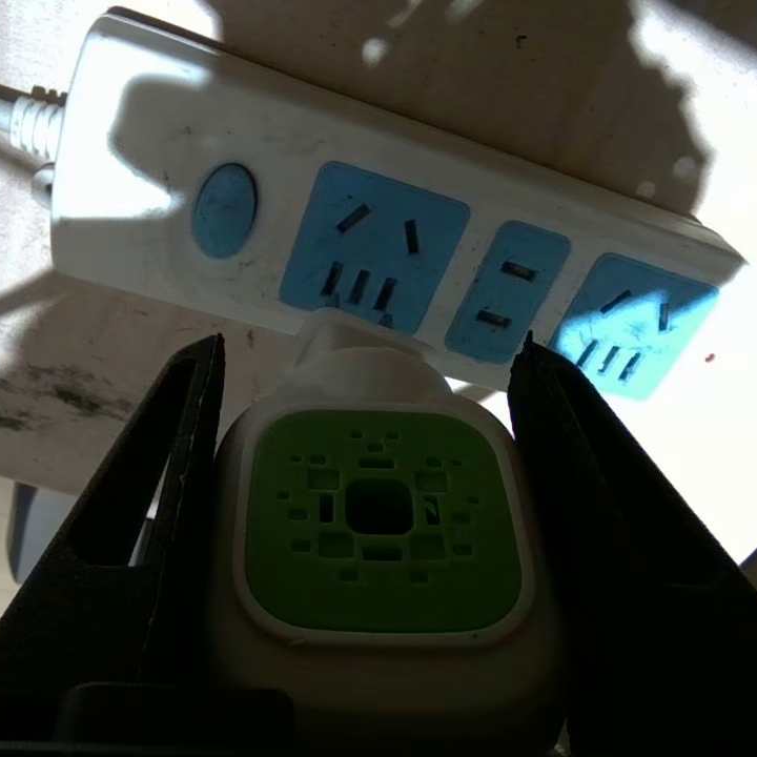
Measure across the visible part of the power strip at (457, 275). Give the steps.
Physical span ~ 15.3 cm
Endpoints: (62, 132), (678, 355)
Span in the image = sqrt((678 - 62)**2 + (355 - 132)**2) = 655 px
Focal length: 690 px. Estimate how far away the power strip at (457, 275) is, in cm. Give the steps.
Distance from the camera = focal length * physical span / span in the image = 690 * 15.3 / 655 = 16.1 cm
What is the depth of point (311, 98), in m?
0.150
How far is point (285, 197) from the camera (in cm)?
14.8
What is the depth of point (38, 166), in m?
0.170
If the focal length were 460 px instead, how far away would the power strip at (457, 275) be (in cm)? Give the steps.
Distance from the camera = focal length * physical span / span in the image = 460 * 15.3 / 655 = 10.7 cm
